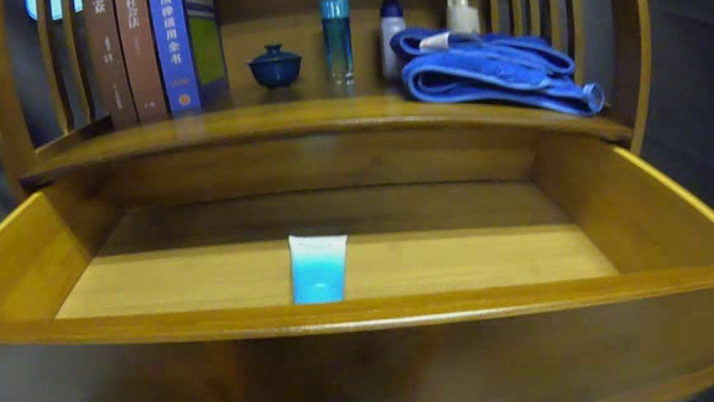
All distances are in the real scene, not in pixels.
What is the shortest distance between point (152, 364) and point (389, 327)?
8.2cm

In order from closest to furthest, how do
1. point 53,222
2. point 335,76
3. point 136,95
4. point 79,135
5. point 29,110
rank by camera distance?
point 53,222
point 79,135
point 136,95
point 335,76
point 29,110

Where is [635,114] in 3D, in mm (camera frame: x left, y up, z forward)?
(-235, 102, 282)

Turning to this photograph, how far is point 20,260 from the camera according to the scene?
235mm

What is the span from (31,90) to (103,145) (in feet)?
2.54

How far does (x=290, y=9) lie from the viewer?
54.9cm

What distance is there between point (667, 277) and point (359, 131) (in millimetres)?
216

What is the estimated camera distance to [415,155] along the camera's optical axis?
0.42 meters

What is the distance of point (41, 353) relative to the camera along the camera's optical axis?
0.361ft

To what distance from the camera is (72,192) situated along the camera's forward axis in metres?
0.32

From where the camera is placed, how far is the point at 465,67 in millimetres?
323

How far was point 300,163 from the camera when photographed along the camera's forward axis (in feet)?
1.38

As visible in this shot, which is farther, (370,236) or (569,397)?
(370,236)

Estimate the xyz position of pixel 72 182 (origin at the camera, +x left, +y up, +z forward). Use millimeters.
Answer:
(269, 38, 323)

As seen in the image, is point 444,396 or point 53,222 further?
point 53,222

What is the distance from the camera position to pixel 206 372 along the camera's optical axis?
4.64 inches

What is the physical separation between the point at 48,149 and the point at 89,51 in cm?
17.0

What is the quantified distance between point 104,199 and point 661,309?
47.1 centimetres

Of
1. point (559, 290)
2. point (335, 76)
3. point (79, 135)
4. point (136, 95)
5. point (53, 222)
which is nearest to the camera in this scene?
point (559, 290)

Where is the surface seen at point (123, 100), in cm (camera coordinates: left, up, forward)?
(27.3, 15.7, 42.2)

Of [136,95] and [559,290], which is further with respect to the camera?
[136,95]

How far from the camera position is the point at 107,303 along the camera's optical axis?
11.09 inches

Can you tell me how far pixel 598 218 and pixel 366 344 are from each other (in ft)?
0.98
